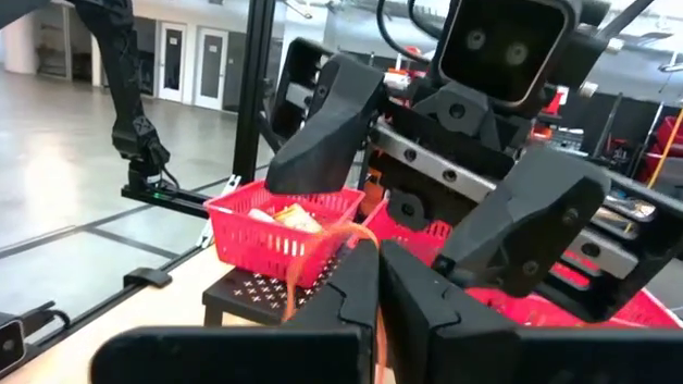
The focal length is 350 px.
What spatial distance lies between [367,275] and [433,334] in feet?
0.072

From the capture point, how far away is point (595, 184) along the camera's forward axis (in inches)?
4.69

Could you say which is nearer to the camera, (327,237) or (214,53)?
(327,237)

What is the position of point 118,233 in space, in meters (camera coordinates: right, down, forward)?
(-1.464, 0.270, 2.264)

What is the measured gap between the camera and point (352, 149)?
160mm

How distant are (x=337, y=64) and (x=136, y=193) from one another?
745 mm

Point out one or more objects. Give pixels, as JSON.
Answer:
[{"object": "orange rubber band", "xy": [319, 248]}]

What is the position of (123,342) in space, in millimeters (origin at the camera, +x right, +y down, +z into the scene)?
(-22, 15, 34)

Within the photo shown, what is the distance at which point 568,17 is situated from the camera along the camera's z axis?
0.136m

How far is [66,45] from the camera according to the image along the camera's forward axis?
476.3 cm

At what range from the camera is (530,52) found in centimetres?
14.8

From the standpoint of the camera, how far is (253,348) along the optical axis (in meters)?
0.034

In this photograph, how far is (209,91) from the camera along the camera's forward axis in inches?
198.33

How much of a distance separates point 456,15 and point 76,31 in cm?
628.4

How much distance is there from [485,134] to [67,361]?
437 mm

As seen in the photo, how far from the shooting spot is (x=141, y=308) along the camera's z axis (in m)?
0.439

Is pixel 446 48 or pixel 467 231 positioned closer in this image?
pixel 467 231

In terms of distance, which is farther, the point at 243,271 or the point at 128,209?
the point at 128,209
